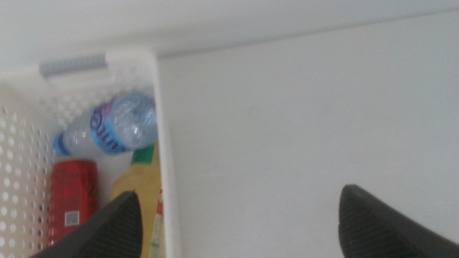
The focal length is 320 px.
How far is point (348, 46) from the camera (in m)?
0.541
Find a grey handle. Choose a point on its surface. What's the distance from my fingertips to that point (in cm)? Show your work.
Where the fingertips would meet: at (240, 213), depth ~ 11.9 cm
Grey handle: at (73, 66), depth ~ 36.1 cm
Forward = object depth - fingertip depth = 36.1 - 11.9 = 24.2 cm
Right of the fingertips ~ -17.6 cm
Down from the fingertips ~ -10.1 cm
Straight-line distance = sqrt(forward**2 + right**2 + down**2) = sqrt(24.2**2 + (-17.6)**2 + (-10.1)**2) = 31.6 cm
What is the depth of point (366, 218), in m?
0.098
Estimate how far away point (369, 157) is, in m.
0.458
